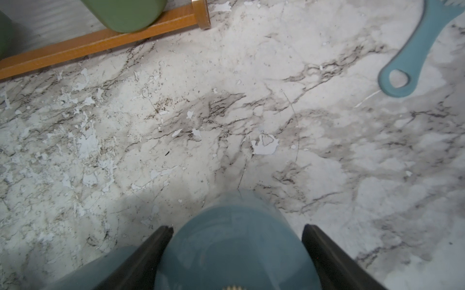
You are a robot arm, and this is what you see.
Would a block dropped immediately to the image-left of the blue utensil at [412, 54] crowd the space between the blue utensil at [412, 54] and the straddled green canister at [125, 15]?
yes

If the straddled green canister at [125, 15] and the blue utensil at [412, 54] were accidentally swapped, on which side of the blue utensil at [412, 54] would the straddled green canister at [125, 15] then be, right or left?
right

